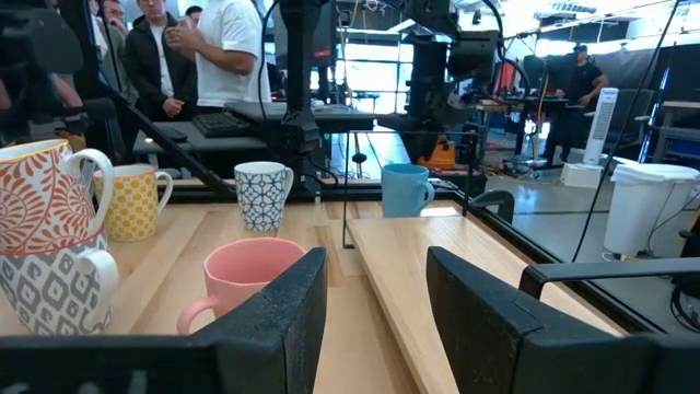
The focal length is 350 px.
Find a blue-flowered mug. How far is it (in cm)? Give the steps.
Location: (264, 176)
Edges: (237, 197), (287, 197)
Apparent span = 287 - 237 = 50 px
Physical span ~ 8.0 cm
Distance = focal length * physical span / apparent span = 350 * 8.0 / 50 = 56.0 cm
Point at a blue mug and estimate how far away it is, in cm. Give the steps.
Location: (407, 186)
Edges: (382, 190), (433, 190)
Apparent span = 433 - 382 = 51 px
Physical span ~ 8.9 cm
Distance = focal length * physical span / apparent span = 350 * 8.9 / 51 = 61.1 cm
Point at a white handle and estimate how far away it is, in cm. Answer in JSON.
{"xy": [95, 258], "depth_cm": 31.0}
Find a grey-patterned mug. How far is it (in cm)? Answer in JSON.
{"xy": [59, 282], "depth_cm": 30.3}
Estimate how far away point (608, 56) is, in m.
4.314
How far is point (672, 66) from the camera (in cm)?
401.6
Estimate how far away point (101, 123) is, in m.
0.640
